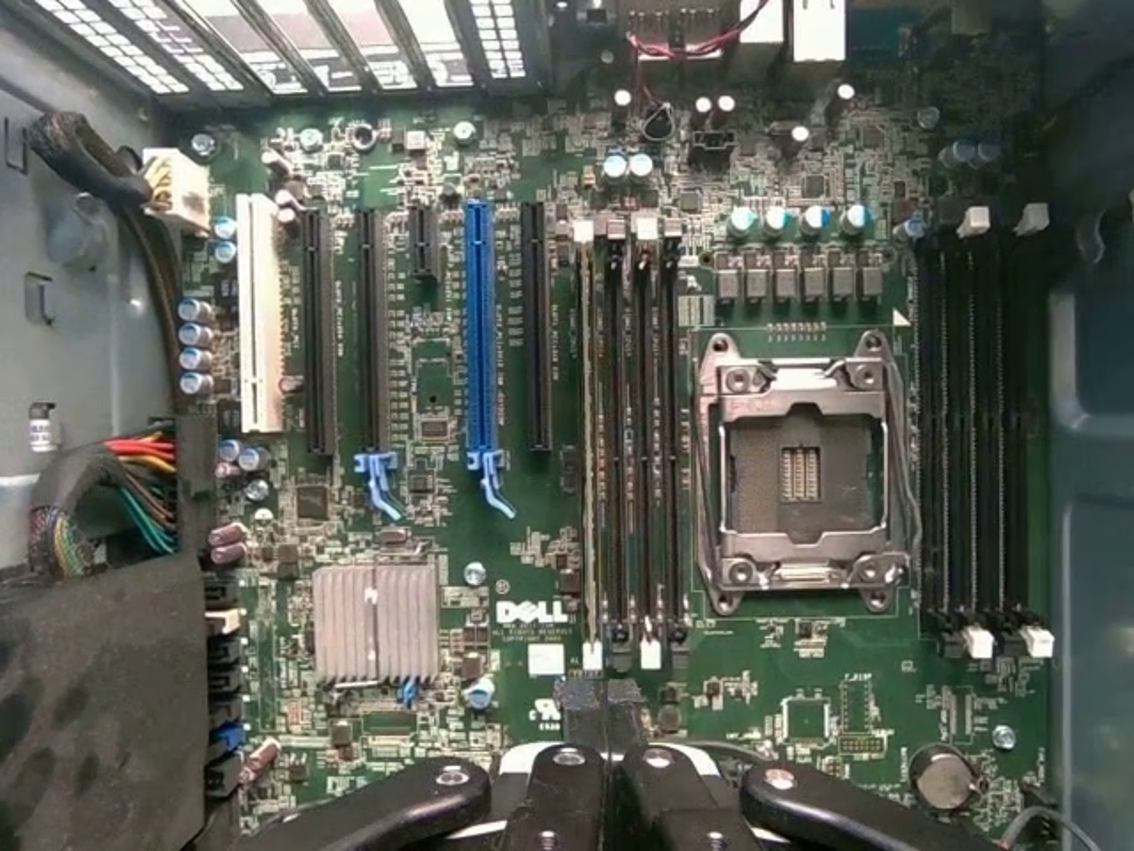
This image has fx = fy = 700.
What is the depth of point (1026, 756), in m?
0.261
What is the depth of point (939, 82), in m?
0.258
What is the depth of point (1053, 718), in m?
0.258
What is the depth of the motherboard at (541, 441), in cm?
26.3
